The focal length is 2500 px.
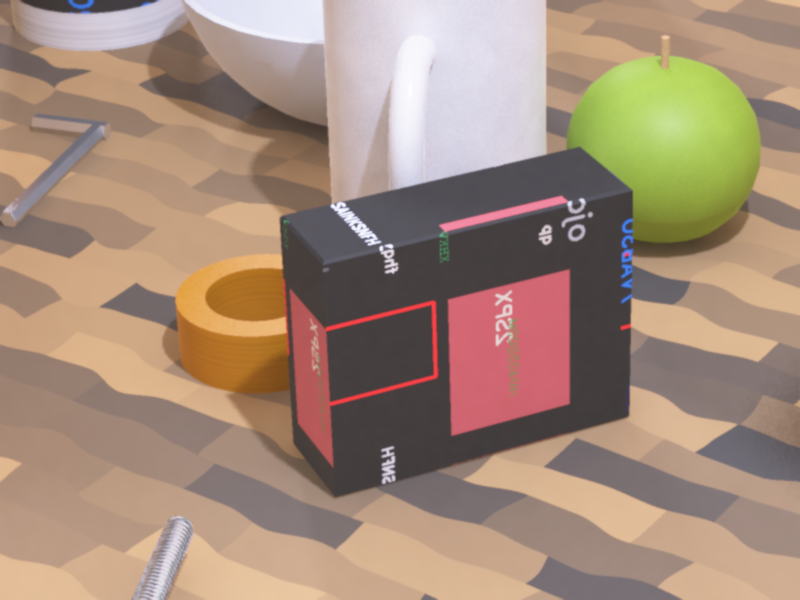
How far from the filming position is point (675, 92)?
0.762 meters

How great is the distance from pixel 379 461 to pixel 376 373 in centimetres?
2.8

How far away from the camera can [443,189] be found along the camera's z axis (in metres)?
0.669

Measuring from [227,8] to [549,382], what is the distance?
0.893 ft

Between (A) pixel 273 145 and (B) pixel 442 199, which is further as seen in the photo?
(A) pixel 273 145

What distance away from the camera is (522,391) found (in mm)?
682

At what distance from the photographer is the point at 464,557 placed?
2.120ft

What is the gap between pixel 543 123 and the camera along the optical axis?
75.6 cm

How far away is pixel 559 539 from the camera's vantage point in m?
0.652

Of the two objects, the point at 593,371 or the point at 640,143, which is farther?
the point at 640,143

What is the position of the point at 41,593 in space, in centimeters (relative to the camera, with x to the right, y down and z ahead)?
(-9.1, 7.5, 63.8)

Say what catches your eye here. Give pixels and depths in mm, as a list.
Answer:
- hex key (61, 164): 842 mm

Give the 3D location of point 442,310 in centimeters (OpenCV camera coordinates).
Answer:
(1.1, 0.3, 65.8)

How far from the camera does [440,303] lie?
0.657 m

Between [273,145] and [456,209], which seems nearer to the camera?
[456,209]

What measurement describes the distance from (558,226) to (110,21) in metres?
0.321

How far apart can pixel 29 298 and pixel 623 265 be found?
0.200 meters

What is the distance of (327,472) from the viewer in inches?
26.46
